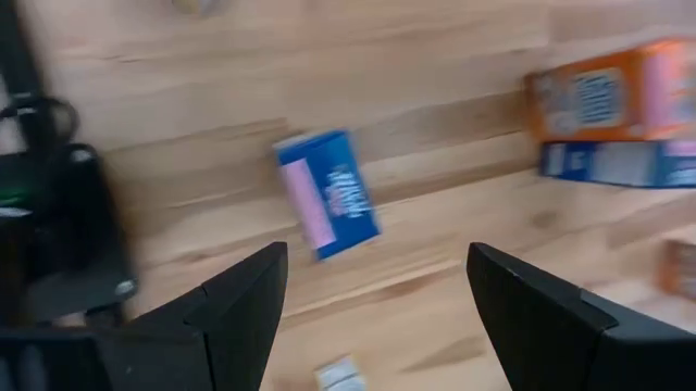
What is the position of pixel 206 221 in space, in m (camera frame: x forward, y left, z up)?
(0.312, 0.128, -0.020)

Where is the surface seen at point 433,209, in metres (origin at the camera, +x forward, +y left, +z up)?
(0.376, -0.089, -0.011)

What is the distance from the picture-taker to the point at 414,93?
1.142 feet

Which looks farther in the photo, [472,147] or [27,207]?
[472,147]

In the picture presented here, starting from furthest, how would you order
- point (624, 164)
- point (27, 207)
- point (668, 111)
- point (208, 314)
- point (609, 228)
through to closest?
1. point (609, 228)
2. point (624, 164)
3. point (668, 111)
4. point (27, 207)
5. point (208, 314)

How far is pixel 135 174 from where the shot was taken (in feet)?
0.951

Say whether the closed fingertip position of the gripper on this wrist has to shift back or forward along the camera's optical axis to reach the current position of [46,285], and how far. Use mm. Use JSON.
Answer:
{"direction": "forward", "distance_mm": 105}

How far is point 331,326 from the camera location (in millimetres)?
365

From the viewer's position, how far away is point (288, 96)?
31.4 centimetres

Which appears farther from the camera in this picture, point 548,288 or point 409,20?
point 409,20

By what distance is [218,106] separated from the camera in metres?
0.300

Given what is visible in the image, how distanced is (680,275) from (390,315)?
0.410 m

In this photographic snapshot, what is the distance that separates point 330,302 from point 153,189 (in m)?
0.196

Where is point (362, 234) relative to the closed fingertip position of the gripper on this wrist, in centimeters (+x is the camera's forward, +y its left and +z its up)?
(11.5, 0.2, -0.3)

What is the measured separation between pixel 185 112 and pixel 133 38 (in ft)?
0.215

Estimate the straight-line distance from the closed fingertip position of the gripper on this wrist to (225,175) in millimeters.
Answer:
238

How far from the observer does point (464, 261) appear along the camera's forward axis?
0.399 meters

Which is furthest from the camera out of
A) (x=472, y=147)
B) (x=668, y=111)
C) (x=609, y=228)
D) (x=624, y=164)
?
(x=609, y=228)

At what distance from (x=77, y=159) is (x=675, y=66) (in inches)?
18.10

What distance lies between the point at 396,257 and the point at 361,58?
0.203 metres

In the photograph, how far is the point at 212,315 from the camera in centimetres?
6.2

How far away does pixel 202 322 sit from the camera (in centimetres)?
6.0

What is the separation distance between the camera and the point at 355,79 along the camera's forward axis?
328 millimetres

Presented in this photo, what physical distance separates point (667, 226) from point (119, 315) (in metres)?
0.671

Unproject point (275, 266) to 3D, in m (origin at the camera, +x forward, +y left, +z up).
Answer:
(0.090, 0.019, -0.017)

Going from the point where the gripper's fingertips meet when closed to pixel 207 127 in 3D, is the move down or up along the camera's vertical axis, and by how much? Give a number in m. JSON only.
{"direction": "up", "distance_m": 0.080}
